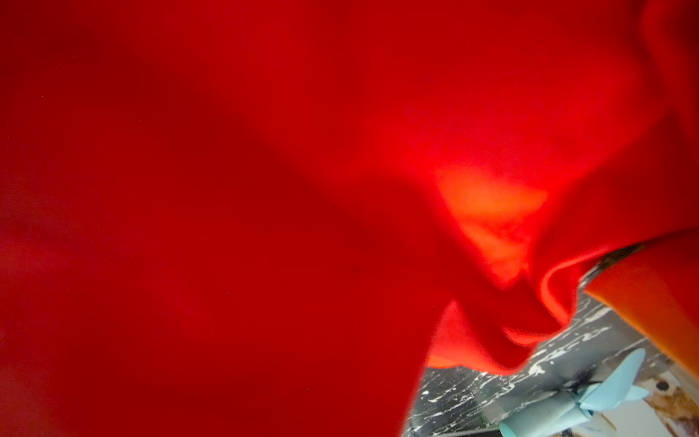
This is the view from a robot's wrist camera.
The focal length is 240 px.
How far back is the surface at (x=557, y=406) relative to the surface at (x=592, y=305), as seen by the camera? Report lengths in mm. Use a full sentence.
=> From the viewpoint, the surface at (x=557, y=406) is farther than the surface at (x=592, y=305) by approximately 124 millimetres.
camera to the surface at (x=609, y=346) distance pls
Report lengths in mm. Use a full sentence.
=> The distance between the lens and the surface at (x=609, y=346) is 237 millimetres.
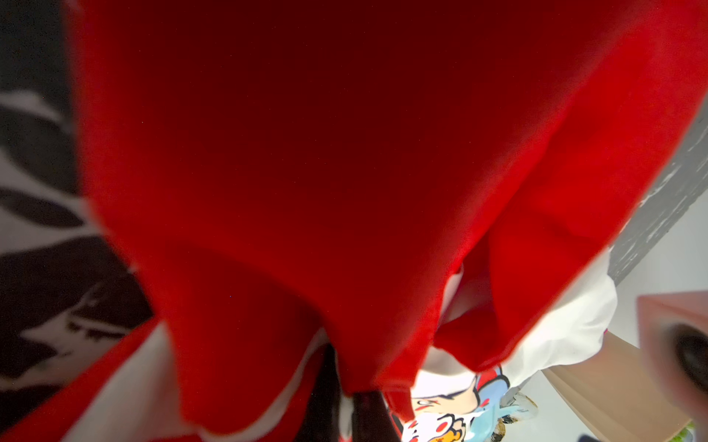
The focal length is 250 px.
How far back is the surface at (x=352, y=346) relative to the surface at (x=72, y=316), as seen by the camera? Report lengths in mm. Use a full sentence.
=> From the viewpoint, the surface at (x=352, y=346) is farther than the surface at (x=72, y=316) by approximately 22 millimetres.
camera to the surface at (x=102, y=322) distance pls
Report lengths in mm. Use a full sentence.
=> The distance between the lens and the surface at (x=102, y=322) is 60 millimetres.
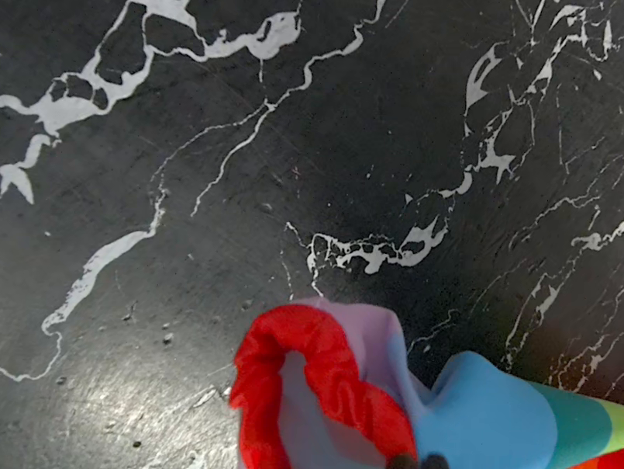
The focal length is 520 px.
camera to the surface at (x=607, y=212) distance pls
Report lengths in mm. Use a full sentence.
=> The distance between the lens and the surface at (x=607, y=212) is 255 millimetres.
